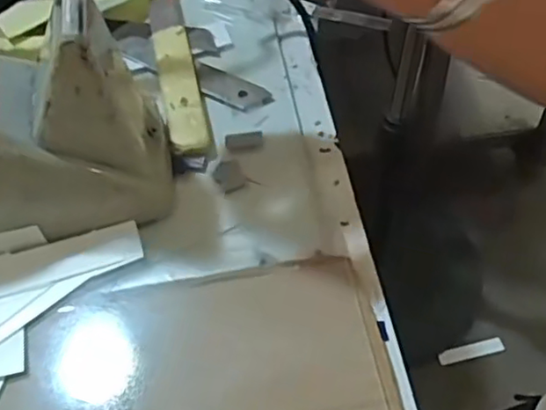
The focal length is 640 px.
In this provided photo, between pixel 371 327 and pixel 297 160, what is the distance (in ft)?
0.324

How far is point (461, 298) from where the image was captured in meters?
1.076

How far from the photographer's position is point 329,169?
0.325 meters

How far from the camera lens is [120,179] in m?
0.287

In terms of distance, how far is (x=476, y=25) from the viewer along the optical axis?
0.946 ft

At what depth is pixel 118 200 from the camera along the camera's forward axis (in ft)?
0.955

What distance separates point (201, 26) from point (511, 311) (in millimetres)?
858

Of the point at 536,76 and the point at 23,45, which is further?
the point at 23,45

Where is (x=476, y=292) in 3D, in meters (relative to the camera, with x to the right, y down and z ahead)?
(0.341, 0.146, 1.079)

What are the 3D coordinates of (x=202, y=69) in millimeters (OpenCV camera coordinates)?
(-40, -77, 363)

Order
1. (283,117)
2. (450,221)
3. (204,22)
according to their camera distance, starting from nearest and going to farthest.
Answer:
1. (283,117)
2. (204,22)
3. (450,221)

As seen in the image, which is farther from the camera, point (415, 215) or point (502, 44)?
point (415, 215)

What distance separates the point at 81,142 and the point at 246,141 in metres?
0.093

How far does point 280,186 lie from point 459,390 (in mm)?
800

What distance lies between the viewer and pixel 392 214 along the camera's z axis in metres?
1.108

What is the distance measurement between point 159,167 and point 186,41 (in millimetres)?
100

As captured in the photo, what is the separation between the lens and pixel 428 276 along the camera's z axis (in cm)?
108.8

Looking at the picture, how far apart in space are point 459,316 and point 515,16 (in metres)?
0.851

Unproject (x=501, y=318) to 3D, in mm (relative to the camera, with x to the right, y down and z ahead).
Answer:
(376, 187, 1063)

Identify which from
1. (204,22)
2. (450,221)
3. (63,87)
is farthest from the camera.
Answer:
(450,221)

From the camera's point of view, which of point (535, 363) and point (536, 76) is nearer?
point (536, 76)

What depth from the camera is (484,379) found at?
1.015 m

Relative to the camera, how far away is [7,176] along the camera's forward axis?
0.265 metres
